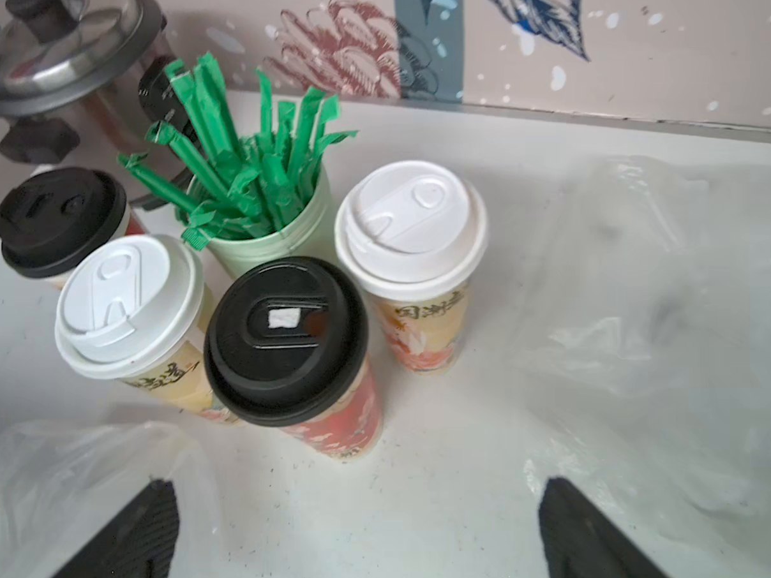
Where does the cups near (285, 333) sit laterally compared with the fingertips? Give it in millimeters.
My estimate is 39 mm left.
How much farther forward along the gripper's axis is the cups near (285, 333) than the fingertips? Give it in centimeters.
11.6 cm more.
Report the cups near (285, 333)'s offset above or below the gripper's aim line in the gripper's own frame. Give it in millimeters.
It's 43 mm down.
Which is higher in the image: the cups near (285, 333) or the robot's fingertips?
The cups near (285, 333) is higher in the image.
